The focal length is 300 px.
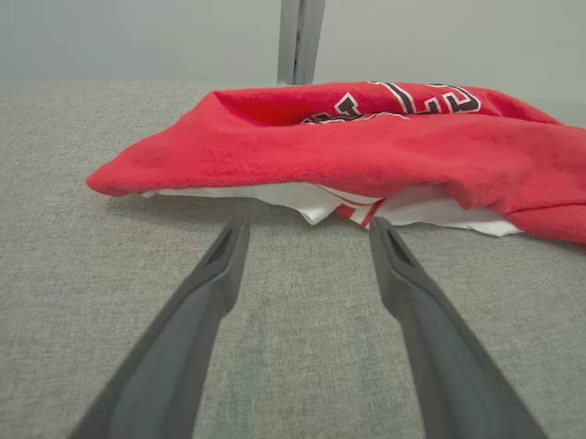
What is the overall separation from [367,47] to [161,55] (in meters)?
0.394

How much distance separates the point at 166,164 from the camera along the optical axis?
0.477 ft

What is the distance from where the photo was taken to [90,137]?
0.706ft

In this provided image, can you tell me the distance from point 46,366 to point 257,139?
133mm

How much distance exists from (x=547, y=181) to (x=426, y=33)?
0.541m

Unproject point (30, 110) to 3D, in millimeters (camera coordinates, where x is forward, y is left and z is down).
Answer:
(237, 216, -90)

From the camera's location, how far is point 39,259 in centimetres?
14.9

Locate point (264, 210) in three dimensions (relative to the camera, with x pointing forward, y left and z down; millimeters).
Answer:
(182, 17, -6)

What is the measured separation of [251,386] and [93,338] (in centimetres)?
7.1

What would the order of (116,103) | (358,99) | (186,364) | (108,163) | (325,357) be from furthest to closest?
(116,103) > (358,99) > (108,163) > (325,357) > (186,364)

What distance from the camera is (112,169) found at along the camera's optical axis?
6.08 inches

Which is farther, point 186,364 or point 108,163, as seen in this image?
point 108,163

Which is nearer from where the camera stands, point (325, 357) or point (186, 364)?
point (186, 364)

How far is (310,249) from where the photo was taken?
0.168 metres

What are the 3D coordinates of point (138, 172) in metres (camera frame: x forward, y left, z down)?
(0.149, 0.077, -0.024)

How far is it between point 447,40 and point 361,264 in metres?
0.659

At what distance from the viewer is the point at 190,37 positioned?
512 mm

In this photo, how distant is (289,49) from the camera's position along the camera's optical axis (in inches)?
21.96

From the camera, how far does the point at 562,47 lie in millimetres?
653

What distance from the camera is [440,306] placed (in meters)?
0.069

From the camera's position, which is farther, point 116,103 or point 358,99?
point 116,103

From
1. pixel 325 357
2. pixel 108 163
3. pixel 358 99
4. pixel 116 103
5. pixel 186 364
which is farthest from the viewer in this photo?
pixel 116 103

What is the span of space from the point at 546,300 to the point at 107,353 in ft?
0.738
